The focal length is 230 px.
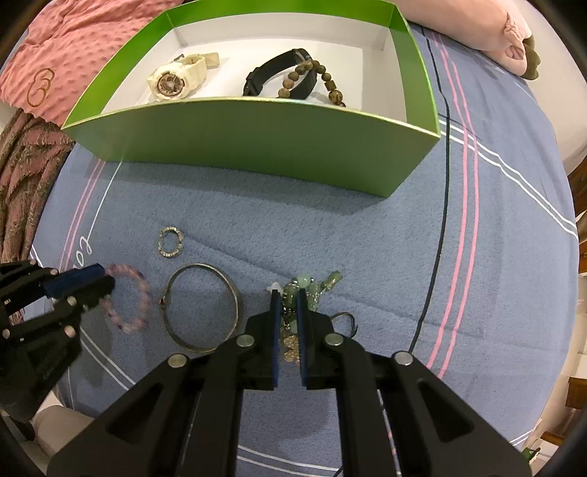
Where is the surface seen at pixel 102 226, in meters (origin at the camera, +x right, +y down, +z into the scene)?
(-0.174, -0.013, 0.157)

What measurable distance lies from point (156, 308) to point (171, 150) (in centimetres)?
11.6

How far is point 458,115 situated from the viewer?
159mm

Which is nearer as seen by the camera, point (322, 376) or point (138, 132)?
point (322, 376)

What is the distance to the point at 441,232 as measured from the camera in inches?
5.48

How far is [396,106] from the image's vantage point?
0.158 meters

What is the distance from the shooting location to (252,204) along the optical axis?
15.1 cm

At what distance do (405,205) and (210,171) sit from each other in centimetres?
14.5

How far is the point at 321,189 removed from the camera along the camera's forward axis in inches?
5.90

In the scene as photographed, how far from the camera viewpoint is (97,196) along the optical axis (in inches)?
6.47

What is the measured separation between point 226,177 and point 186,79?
0.113 meters

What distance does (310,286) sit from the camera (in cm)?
13.5

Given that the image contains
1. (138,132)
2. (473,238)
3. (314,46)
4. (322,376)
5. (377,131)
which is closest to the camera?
(322,376)

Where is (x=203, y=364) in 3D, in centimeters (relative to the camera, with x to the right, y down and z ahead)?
(-3.1, 4.4, 6.8)

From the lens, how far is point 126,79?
151 mm

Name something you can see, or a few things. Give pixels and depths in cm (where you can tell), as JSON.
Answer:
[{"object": "black watch", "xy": [278, 73], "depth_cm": 17.5}, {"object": "pink pillow", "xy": [496, 26]}, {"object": "pink bead bracelet", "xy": [135, 294]}, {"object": "green box", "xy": [257, 147], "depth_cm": 12.1}, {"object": "silver bangle", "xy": [202, 308]}, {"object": "brown bead bracelet", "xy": [312, 81]}]

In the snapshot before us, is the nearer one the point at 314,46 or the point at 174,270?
the point at 174,270

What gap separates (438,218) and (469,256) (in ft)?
0.135
